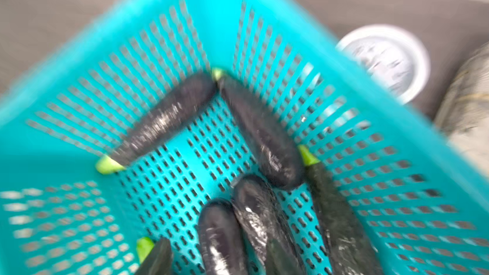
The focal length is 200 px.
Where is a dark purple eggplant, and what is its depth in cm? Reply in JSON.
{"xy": [272, 145], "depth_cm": 18.4}
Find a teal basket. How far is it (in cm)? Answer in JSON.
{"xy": [59, 220], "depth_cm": 16.3}
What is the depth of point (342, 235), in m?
0.17
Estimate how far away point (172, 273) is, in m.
0.19
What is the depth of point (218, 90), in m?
0.23
